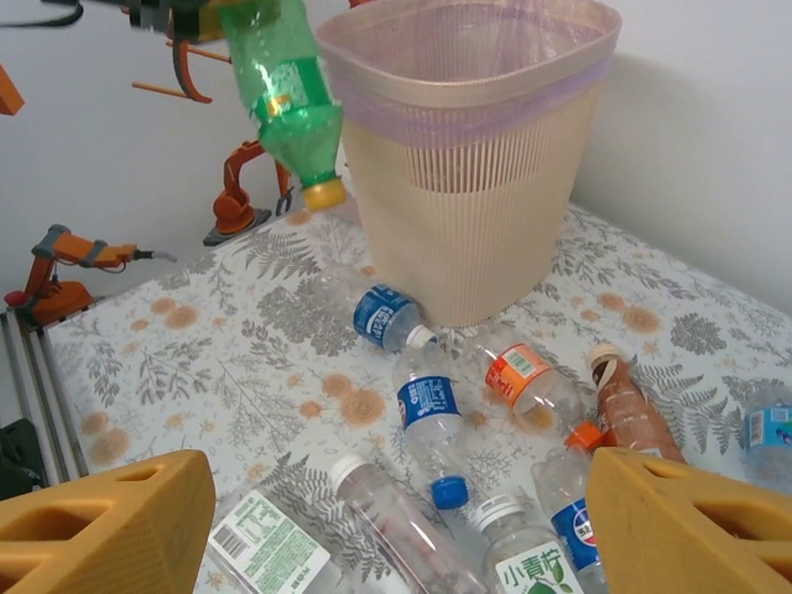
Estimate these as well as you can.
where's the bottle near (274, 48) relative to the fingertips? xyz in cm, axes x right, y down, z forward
-7.8, -18.9, 21.0

